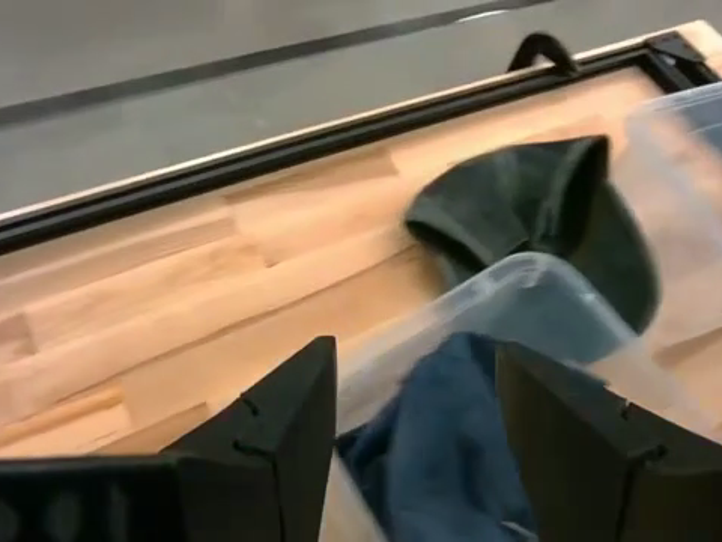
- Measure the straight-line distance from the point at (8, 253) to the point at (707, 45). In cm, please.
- 88.2 centimeters
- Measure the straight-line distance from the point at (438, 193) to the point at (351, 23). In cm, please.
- 172.6 centimeters
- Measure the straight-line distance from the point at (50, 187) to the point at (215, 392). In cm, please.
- 135.8 centimeters
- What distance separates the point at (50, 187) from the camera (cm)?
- 143.2 centimeters
